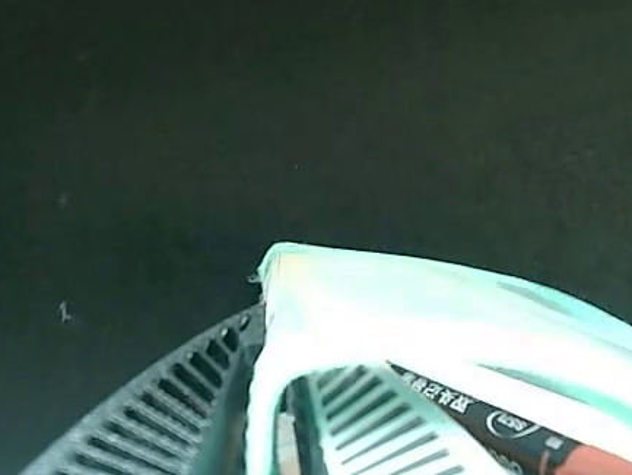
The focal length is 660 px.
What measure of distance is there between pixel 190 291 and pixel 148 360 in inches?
1.33

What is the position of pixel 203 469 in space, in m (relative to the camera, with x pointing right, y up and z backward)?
(-0.016, -0.033, -0.096)

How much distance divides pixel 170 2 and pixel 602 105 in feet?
0.698

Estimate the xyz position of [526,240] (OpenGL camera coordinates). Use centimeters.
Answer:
(9.4, -0.1, -29.4)

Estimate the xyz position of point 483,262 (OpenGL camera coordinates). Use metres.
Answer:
(0.075, -0.011, -0.293)

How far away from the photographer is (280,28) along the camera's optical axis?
31.8 cm

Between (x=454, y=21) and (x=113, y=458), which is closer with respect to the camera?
(x=113, y=458)

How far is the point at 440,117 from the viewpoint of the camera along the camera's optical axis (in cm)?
30.7

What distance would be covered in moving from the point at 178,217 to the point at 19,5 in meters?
0.134

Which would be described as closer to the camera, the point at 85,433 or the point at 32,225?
the point at 85,433

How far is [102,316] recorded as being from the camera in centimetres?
29.2

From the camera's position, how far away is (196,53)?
317mm

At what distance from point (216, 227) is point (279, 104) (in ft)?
0.214

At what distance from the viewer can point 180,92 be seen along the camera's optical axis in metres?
0.313

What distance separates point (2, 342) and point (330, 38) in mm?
202

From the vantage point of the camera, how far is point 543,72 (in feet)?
1.019

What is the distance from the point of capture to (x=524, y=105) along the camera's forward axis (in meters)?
0.307

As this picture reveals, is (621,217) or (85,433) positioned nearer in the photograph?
(85,433)

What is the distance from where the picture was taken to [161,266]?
0.296 metres

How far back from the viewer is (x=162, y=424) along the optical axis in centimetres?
9.8

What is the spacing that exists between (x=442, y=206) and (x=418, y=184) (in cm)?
1.5
